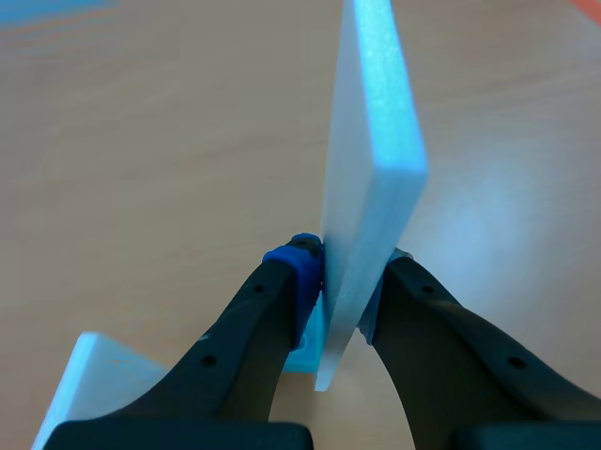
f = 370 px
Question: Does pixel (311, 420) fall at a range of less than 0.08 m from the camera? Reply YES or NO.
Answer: NO

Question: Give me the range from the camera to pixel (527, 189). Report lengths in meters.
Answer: around 0.212 m

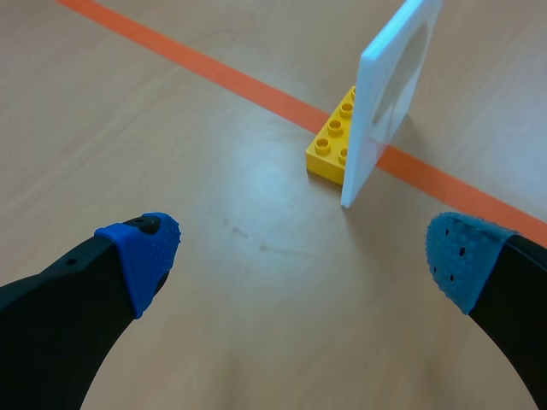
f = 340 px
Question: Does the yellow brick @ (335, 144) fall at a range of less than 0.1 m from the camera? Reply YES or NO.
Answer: NO

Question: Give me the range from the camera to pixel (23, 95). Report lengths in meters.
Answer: around 0.267 m

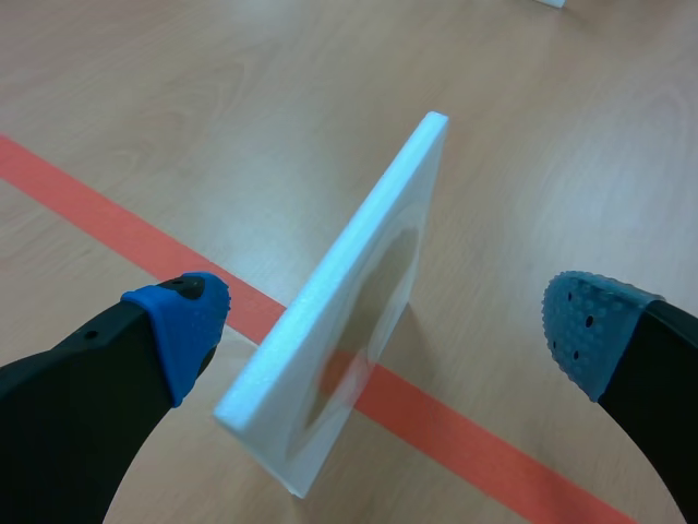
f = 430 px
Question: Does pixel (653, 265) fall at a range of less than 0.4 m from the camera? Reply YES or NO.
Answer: YES

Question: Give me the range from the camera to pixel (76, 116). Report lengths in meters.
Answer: around 0.234 m

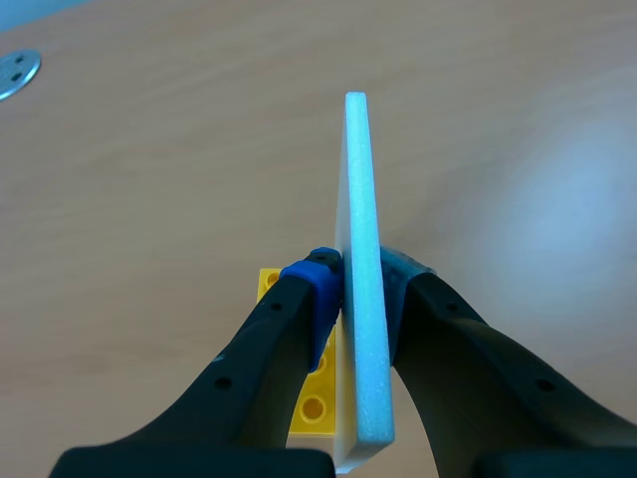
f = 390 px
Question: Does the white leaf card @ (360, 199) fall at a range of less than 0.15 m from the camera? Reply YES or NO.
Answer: YES

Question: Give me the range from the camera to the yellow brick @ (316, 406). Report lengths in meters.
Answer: around 0.155 m

